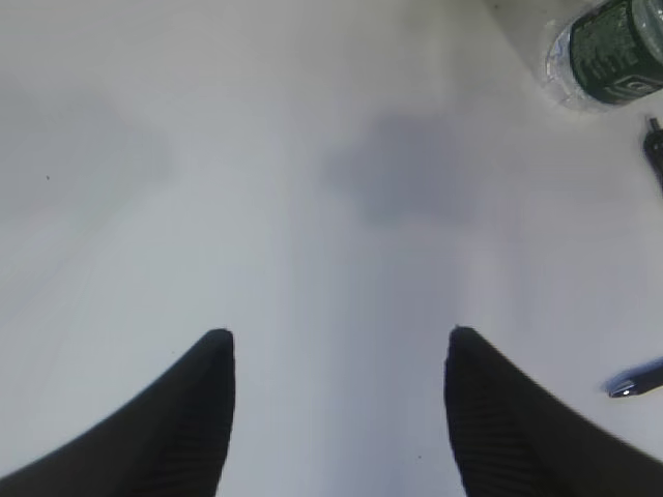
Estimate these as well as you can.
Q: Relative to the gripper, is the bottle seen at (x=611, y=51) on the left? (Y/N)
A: N
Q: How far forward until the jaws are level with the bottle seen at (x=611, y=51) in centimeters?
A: ~17.8 cm
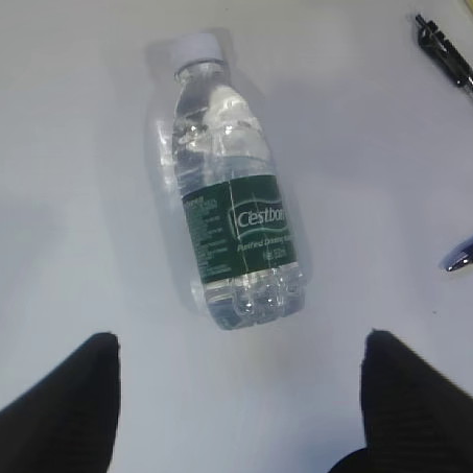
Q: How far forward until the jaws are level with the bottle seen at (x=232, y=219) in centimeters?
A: ~16.7 cm
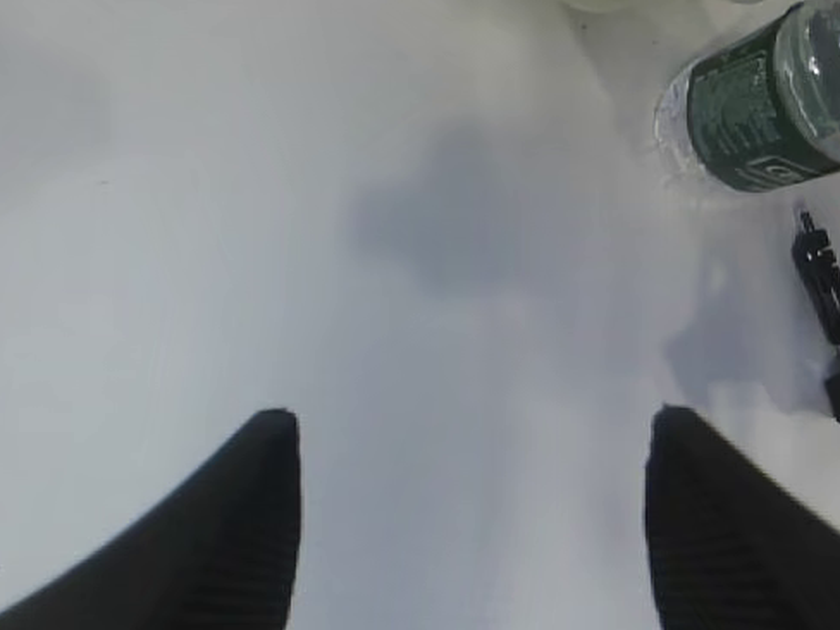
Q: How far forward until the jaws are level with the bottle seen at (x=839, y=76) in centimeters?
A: ~16.2 cm
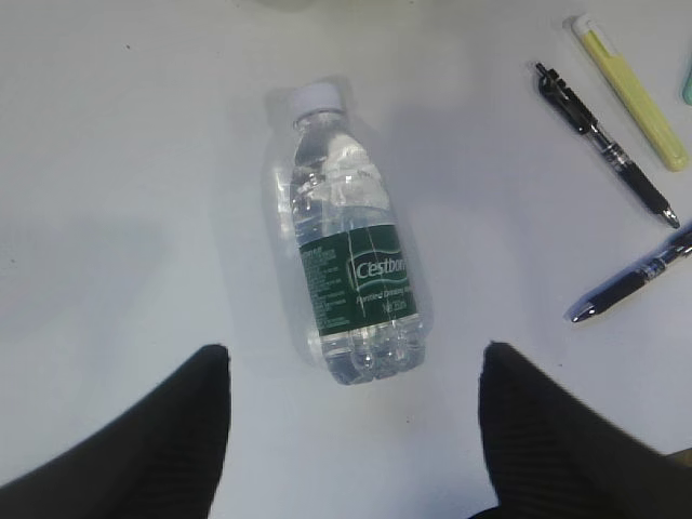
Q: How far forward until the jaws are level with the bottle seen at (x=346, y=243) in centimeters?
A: ~16.9 cm
